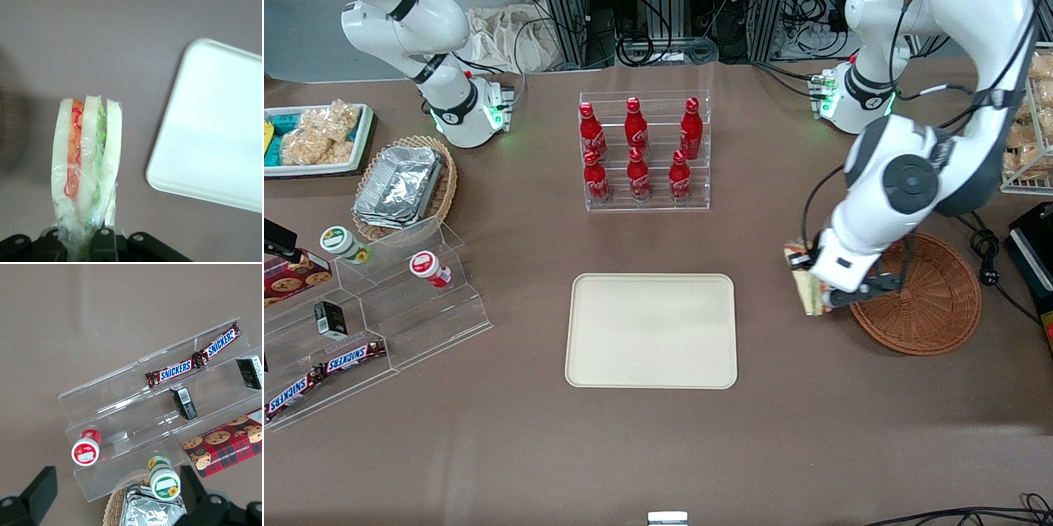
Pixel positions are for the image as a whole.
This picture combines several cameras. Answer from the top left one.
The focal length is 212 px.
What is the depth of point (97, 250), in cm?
9.3
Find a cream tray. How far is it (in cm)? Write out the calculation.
Pixel: (228, 125)
Opposite edges: (214, 202), (248, 52)
Span in the image = √((248 - 214)² + (202 - 52)²) = 154 px
Physical span ≈ 27.5 cm
Depth = focal length · physical span / span in the image = 212 · 27.5 / 154 = 37.9 cm
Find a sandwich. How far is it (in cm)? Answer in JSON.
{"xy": [87, 164], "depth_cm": 12.7}
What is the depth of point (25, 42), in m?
0.320
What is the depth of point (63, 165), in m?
0.128
